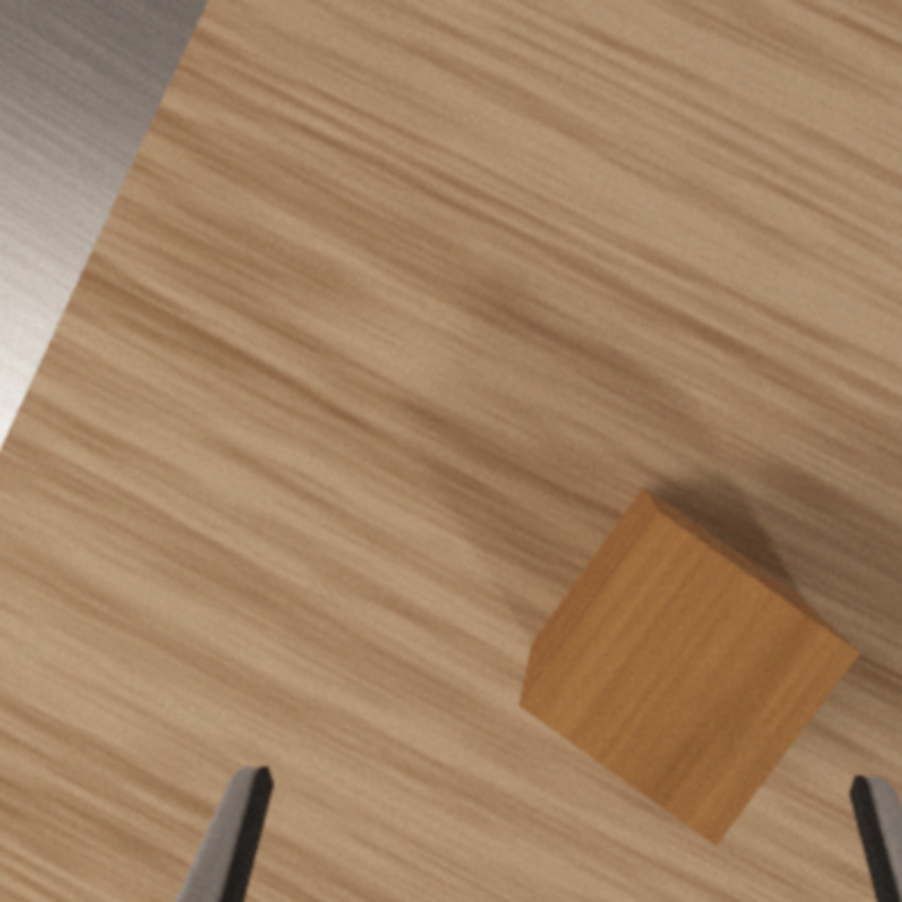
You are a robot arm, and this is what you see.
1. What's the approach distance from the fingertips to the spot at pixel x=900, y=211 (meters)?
0.140
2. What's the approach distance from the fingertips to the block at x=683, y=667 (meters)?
0.046
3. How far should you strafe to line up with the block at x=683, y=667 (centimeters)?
right: 2.5
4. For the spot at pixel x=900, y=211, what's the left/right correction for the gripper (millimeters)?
right: 81
